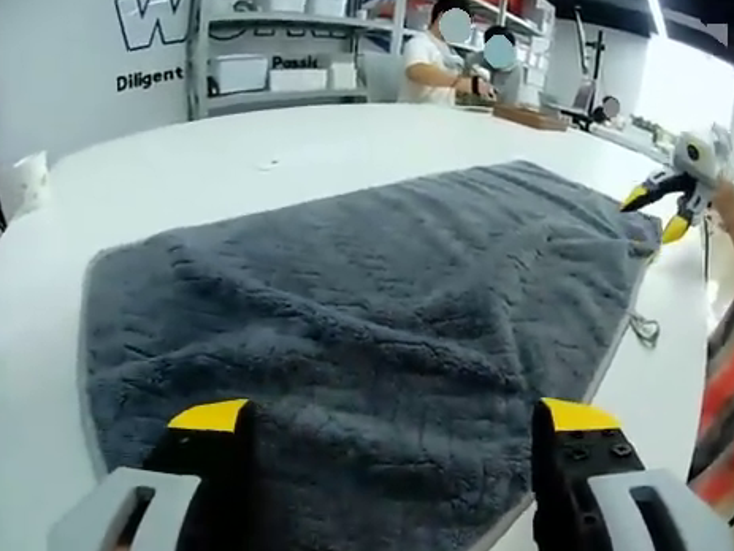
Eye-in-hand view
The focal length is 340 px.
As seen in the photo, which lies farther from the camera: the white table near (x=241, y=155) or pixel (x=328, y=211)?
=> white table near (x=241, y=155)
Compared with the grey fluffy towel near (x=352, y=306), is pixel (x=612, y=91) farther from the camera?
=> Yes
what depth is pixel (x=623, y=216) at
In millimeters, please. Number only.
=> 421
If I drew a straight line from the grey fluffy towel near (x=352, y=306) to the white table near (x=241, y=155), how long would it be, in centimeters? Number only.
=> 42.1
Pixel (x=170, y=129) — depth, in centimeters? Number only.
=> 77.1
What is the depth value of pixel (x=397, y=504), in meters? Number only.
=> 0.120
